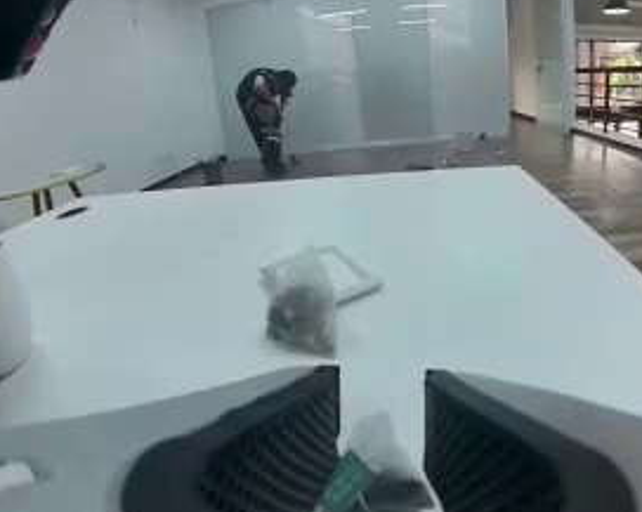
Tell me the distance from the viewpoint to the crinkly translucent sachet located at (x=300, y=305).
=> 20.3 cm.
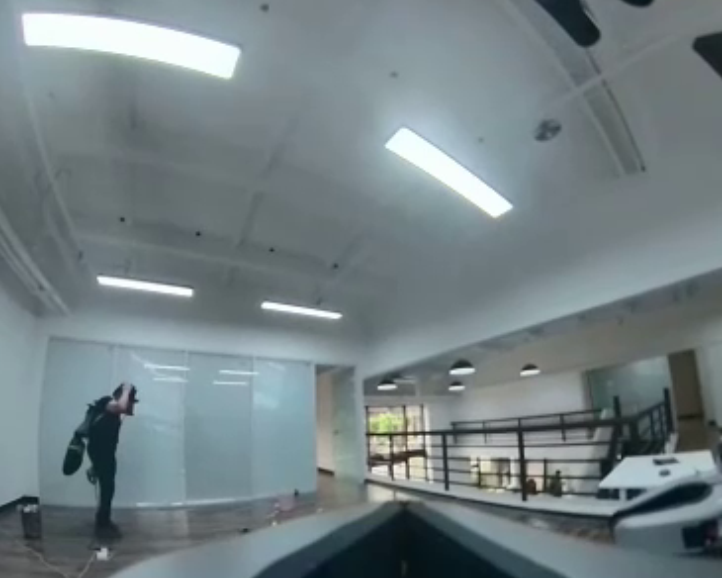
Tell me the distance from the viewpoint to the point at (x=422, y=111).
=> 236.6 cm.
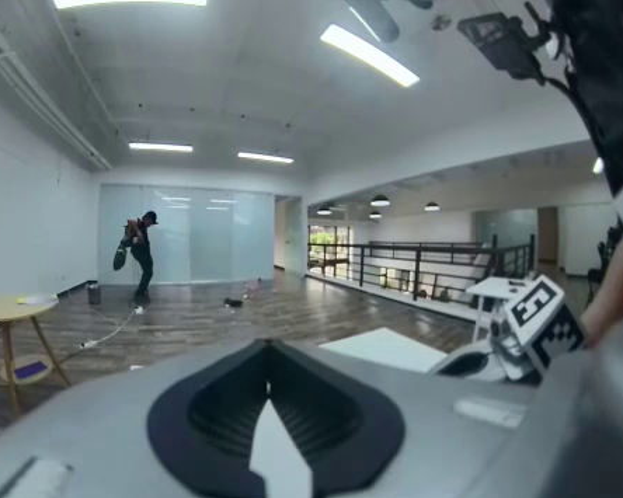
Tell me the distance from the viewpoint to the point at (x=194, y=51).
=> 178.4 cm.
